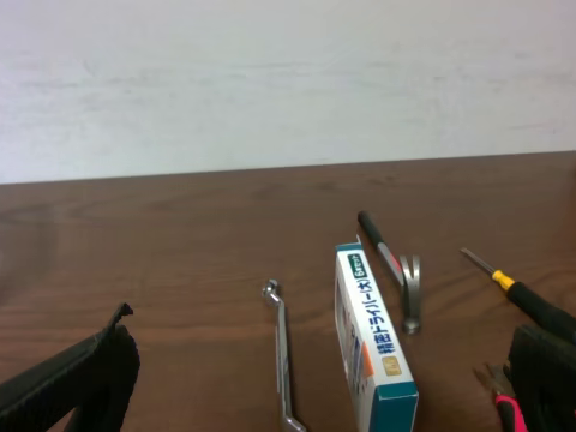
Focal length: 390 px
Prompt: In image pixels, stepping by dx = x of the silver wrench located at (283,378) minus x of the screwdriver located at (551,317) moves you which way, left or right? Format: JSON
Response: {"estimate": "left"}

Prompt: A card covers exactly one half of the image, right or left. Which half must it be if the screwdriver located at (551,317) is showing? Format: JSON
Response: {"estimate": "left"}

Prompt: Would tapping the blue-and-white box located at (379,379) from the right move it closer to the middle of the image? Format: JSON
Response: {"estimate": "yes"}

